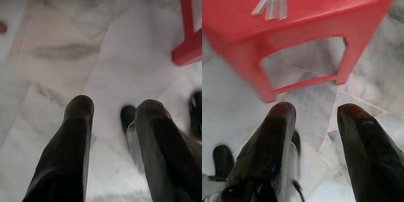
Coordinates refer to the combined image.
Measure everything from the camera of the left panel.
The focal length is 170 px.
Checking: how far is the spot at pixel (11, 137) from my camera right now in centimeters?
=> 67.0
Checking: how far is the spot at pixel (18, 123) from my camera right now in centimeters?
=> 66.4
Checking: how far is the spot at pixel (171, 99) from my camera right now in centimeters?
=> 62.0
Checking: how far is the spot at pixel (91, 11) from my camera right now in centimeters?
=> 61.8
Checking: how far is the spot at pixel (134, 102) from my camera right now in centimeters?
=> 62.8
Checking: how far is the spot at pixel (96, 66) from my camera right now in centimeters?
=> 63.0
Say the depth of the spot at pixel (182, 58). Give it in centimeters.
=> 55.3
